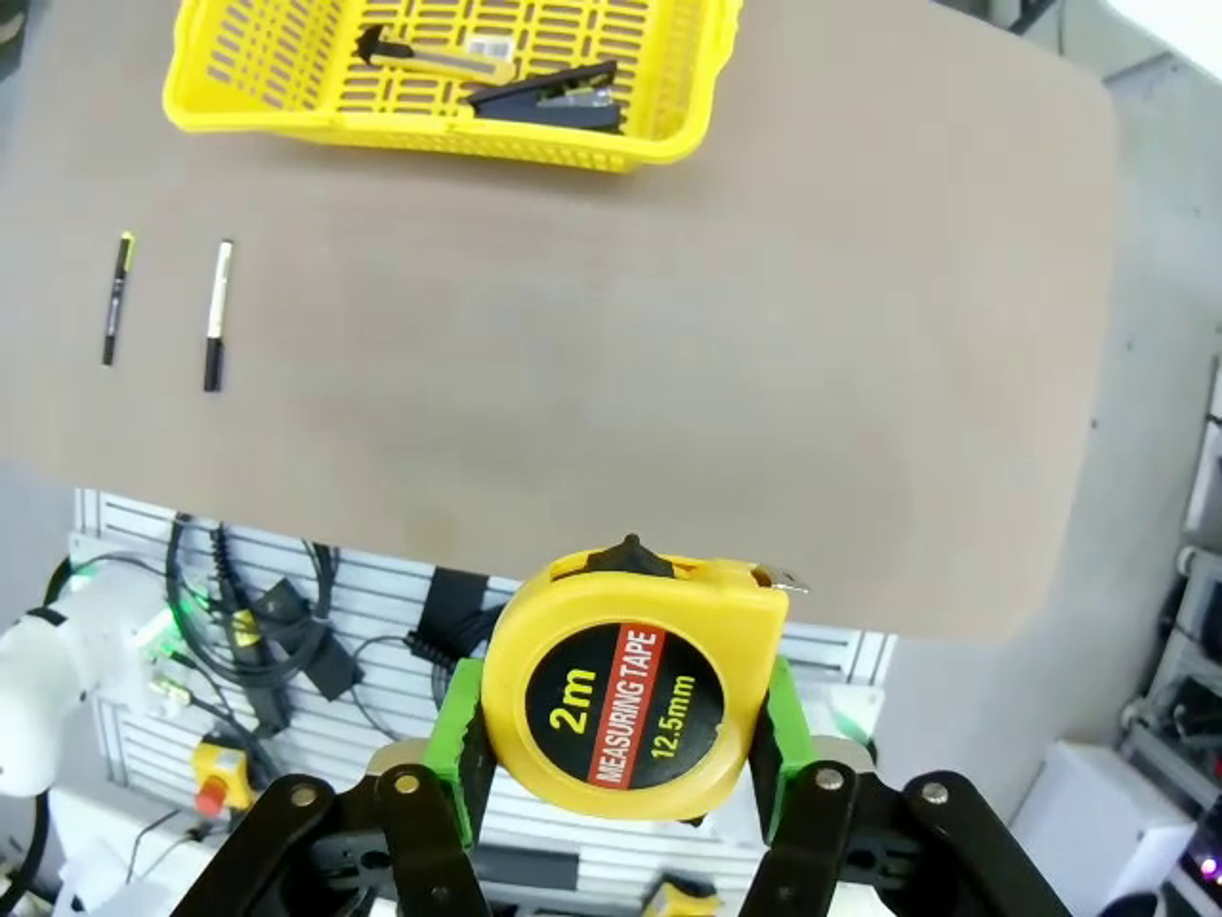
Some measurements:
**Question:** Estimate the tape measure's real width, not how big it looks in the image. Tell me briefly.
**Answer:** Best guess: 0.051 m.

**Question:** the depth at the black stapler? Tell me briefly.
**Answer:** About 0.484 m from the camera.

**Question:** How much distance lies between the tape measure at pixel (627, 688) and the yellow basket at pixel (442, 125), point to point? Tell me briefly.
**Answer:** Just about 0.336 m.

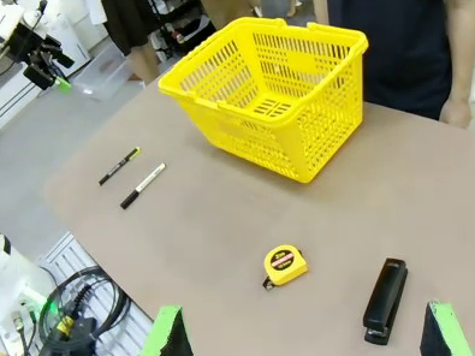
**Question:** the depth at the tape measure? Tell me briefly.
**Answer:** About 0.667 m from the camera.

